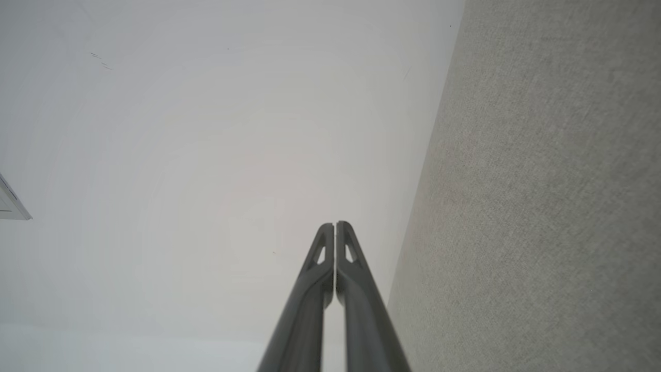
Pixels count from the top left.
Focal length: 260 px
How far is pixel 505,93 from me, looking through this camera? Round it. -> 20 centimeters
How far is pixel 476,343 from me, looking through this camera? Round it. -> 22 centimeters
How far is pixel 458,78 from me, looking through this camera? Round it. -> 29 centimeters
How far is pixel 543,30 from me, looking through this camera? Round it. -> 17 centimeters
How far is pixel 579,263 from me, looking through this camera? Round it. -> 14 centimeters
